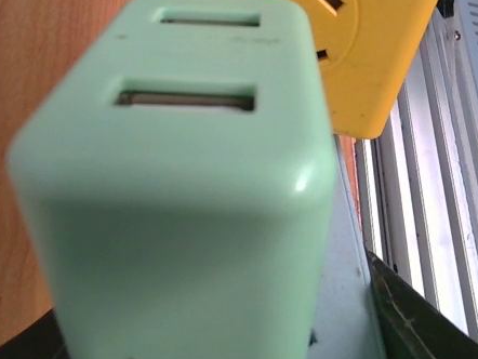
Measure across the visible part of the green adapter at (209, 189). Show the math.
True size ≈ 2.7 cm
Endpoints: (15, 189), (332, 189)
Size in the image = 332 - 15 = 317 px
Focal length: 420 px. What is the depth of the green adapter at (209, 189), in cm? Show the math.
Depth = focal length · true size / size in the image = 420 · 2.7 / 317 = 3.6 cm
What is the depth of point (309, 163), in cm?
3.4
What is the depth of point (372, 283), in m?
0.075
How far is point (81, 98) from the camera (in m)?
0.039
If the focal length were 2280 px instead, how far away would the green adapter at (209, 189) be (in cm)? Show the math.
Depth = focal length · true size / size in the image = 2280 · 2.7 / 317 = 19.4 cm
